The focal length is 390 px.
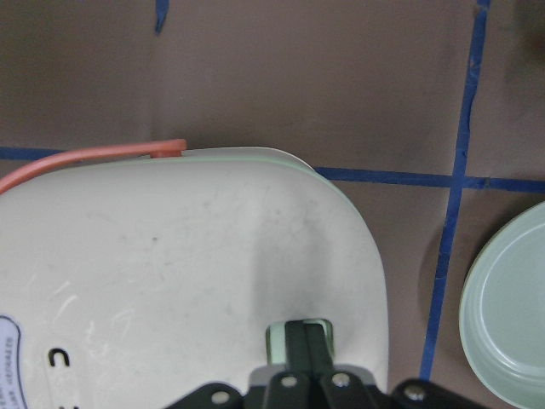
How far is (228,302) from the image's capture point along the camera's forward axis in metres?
0.147

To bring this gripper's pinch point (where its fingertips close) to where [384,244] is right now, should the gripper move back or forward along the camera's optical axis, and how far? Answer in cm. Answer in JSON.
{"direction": "forward", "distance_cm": 17.6}

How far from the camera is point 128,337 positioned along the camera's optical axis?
0.149m

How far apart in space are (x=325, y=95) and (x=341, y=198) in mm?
174

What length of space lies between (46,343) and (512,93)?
1.140 ft

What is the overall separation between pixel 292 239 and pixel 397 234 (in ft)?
0.696

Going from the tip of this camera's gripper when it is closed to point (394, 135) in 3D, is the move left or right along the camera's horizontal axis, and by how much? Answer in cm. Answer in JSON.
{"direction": "right", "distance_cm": 8.4}

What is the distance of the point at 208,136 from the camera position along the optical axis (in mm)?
318

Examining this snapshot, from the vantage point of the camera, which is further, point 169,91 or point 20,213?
point 169,91

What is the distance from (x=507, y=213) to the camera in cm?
33.0

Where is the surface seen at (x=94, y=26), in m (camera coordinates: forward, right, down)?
(0.302, -0.141, -0.135)

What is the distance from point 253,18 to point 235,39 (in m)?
0.021

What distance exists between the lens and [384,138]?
0.318 meters

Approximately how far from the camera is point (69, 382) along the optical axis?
0.504ft

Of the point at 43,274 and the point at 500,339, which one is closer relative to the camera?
the point at 43,274

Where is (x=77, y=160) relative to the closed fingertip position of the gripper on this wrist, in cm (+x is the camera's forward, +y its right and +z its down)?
(1.8, -10.1, -7.9)

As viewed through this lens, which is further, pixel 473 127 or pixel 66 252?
pixel 473 127

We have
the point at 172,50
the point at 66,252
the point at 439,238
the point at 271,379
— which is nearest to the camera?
the point at 271,379

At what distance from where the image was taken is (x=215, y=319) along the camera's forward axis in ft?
0.486

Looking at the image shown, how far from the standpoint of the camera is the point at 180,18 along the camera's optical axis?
0.987 feet

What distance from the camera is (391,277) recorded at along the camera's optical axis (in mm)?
342

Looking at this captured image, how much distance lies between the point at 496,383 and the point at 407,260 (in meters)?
0.134

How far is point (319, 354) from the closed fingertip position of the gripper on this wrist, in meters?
0.029

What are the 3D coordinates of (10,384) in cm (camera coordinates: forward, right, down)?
(15.3, -10.5, 7.2)

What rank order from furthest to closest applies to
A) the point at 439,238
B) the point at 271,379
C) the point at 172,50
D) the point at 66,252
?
the point at 439,238, the point at 172,50, the point at 66,252, the point at 271,379

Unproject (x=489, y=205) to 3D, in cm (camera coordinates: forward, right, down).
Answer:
(32.9, 17.7, 0.3)

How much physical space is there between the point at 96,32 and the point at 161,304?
0.250 m
